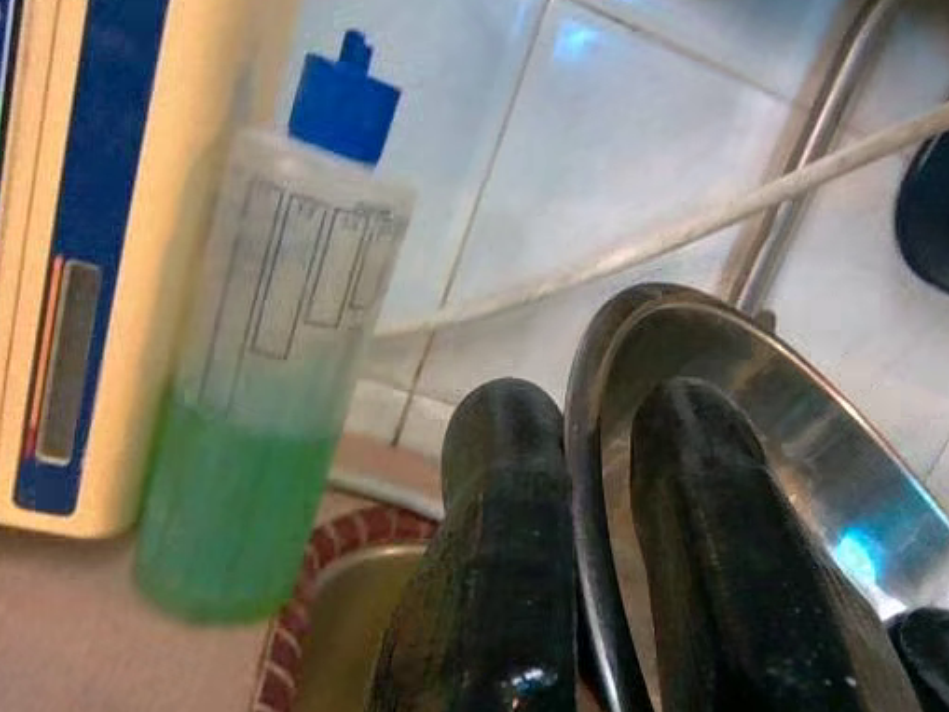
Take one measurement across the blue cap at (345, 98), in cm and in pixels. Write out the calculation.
Real size ≈ 3.6 cm
Edges: (330, 149), (364, 38)
Apparent size = sqrt((364 - 330)^2 + (149 - 38)^2) = 116 px
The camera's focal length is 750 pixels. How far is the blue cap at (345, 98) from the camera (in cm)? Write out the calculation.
Depth = focal length * real size / apparent size = 750 * 3.6 / 116 = 23.3 cm
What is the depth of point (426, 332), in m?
0.43
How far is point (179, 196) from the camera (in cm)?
22.0
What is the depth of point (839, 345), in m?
0.51
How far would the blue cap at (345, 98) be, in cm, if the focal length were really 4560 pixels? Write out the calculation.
Depth = focal length * real size / apparent size = 4560 * 3.6 / 116 = 141.5 cm
